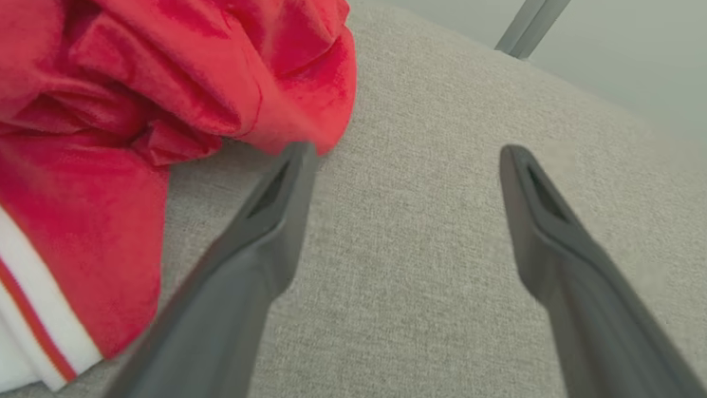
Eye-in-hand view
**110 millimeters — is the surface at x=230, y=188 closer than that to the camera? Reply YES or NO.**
NO.

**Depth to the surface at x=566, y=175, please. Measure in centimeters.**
31 centimeters.

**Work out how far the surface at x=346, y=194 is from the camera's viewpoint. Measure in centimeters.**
23 centimeters.

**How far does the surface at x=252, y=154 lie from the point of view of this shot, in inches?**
9 inches.

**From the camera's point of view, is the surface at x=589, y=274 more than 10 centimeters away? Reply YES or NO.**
NO.

